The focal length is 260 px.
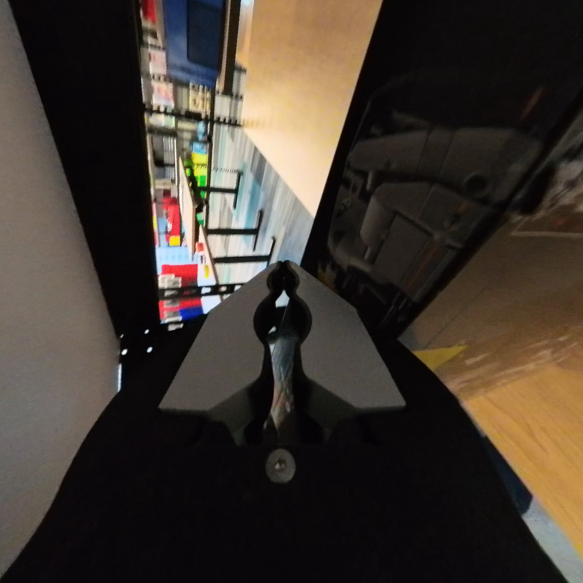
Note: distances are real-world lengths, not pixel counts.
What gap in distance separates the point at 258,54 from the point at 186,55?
78.6 cm

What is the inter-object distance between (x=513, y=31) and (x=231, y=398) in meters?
0.105

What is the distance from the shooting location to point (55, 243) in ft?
0.535

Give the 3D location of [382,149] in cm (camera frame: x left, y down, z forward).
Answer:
(-3.1, -4.9, 8.9)

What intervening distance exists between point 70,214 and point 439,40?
0.799 ft

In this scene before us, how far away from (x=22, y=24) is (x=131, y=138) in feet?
0.230

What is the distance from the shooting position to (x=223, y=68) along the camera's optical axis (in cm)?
156.8

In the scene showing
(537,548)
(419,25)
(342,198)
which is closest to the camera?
(537,548)

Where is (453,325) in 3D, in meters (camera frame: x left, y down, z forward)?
(-0.061, 0.013, 0.100)

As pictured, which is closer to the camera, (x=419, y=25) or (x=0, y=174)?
(x=419, y=25)

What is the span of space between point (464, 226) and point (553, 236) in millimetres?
32

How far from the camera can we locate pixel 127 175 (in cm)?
21.2

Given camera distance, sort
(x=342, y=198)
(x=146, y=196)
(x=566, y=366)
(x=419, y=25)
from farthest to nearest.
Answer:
(x=566, y=366)
(x=146, y=196)
(x=342, y=198)
(x=419, y=25)

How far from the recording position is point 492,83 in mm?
60

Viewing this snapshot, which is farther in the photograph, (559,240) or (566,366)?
(566,366)

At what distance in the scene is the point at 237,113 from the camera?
348.9 centimetres

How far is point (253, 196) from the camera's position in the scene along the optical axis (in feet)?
10.502

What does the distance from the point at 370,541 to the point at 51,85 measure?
260mm

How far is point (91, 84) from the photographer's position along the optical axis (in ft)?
0.536

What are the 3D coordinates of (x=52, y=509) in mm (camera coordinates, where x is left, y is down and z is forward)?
(44, 40, 48)

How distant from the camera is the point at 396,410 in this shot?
0.066m

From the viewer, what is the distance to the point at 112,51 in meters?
0.157

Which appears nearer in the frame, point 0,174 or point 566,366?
point 0,174
